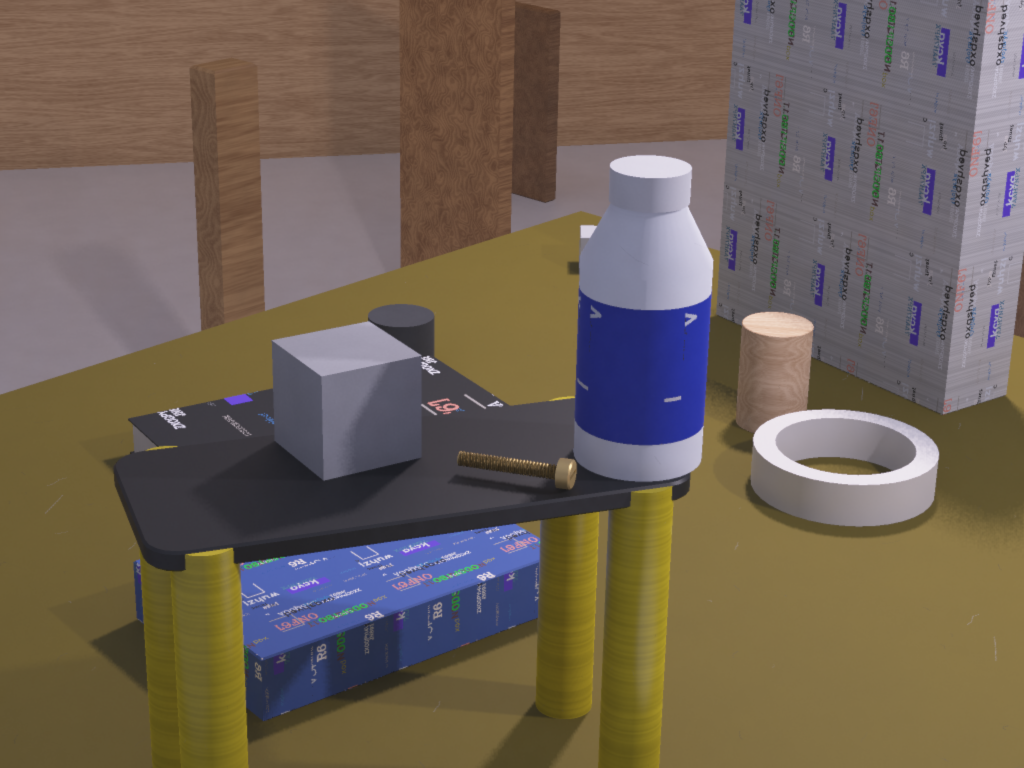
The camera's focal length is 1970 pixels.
Of the surface at 506,388 and the bolt at pixel 523,467, the camera is farther from the surface at 506,388.
The cylinder at pixel 773,367 and the surface at 325,349 differ in depth, and the closer of them is the surface at 325,349.
The bottle at pixel 643,327 is at a depth of 0.719 m.
The camera is separated from the surface at 942,300 by 1.151 m.
Of the pair the surface at 1021,310 and the surface at 781,396, the one farther out is the surface at 1021,310.
A straight line from the bolt at pixel 523,467 to the bottle at pixel 643,327 would be 0.070 m long.
From the look of it, the surface at 116,275 is 3.759 m from the camera.
